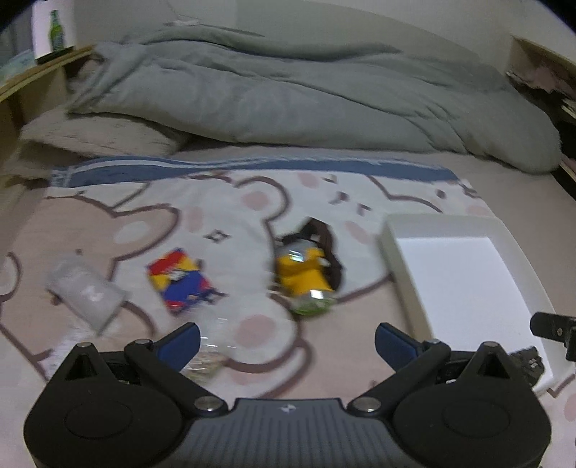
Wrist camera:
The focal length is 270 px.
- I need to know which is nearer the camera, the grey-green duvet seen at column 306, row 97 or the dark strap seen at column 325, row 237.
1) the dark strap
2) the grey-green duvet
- 1
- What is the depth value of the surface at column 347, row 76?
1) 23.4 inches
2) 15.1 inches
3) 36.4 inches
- 1
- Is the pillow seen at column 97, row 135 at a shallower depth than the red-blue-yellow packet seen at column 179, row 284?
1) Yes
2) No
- 2
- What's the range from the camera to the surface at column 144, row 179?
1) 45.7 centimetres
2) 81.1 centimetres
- 1
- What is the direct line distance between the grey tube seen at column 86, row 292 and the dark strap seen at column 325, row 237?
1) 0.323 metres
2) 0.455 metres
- 1
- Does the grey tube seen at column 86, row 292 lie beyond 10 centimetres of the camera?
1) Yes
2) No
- 1
